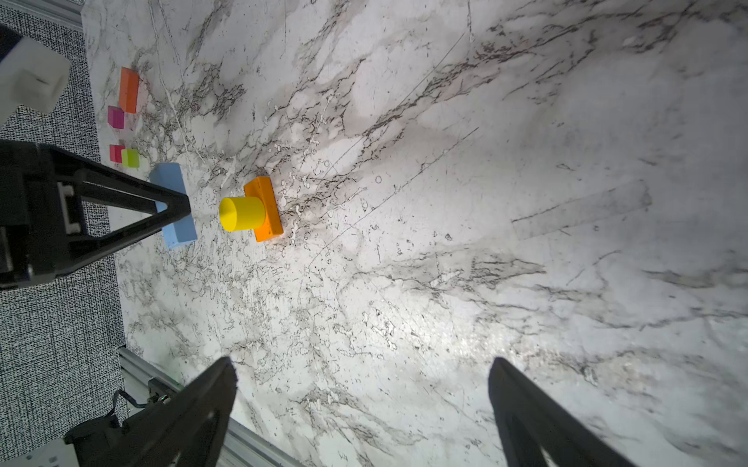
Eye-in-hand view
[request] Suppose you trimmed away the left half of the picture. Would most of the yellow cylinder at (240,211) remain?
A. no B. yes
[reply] A
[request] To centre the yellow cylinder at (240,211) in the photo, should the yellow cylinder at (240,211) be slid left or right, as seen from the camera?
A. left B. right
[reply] B
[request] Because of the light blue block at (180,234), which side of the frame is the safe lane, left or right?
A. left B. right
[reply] B
